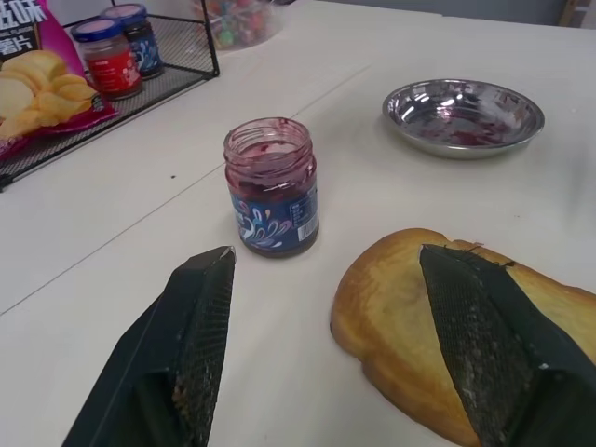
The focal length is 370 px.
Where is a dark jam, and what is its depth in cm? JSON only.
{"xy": [286, 209], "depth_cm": 21.9}
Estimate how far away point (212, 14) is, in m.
0.537
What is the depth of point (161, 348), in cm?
6.2
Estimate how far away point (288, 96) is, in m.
0.437
